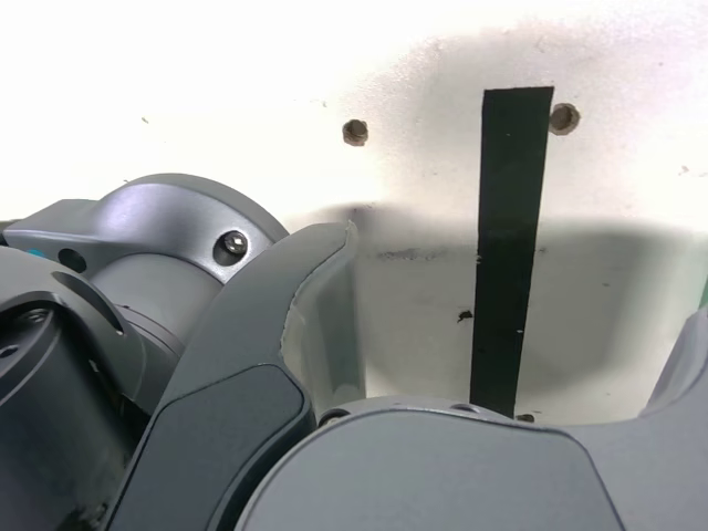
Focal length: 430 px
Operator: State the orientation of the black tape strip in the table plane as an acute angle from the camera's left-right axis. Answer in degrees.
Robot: ~84 degrees
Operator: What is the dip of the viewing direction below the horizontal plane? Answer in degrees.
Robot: ~57 degrees
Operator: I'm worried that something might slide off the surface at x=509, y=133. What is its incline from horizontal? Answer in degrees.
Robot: ~1 degree
